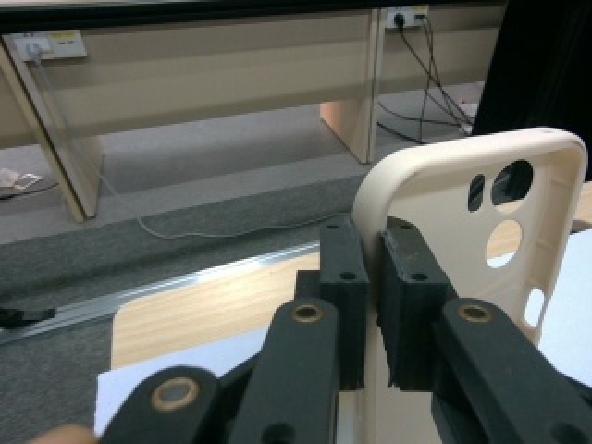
Q: What is the depth value of the surface at (383, 154) in m?
A: 1.9 metres
Q: So is the surface at (34, 426) further from the camera than 2.1 metres, would you say? Write 1 for yes and 0 for no.
A: 0
Q: What is the direct line distance between the surface at (287, 110) and the surface at (363, 102) in m?
A: 0.8 metres
